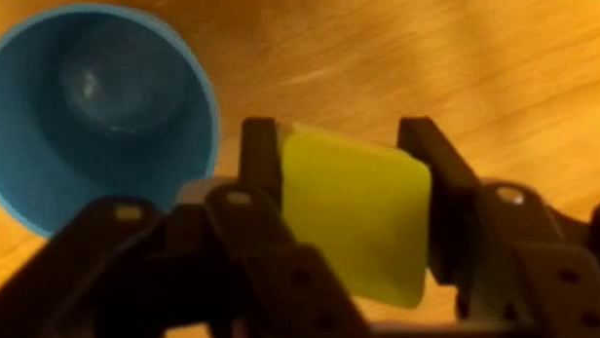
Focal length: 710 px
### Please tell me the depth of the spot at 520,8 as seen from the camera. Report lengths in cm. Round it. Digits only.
31

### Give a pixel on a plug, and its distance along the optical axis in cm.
not visible

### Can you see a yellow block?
yes

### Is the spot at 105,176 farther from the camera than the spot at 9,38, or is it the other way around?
spot at 105,176

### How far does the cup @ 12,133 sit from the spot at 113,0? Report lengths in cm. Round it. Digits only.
7

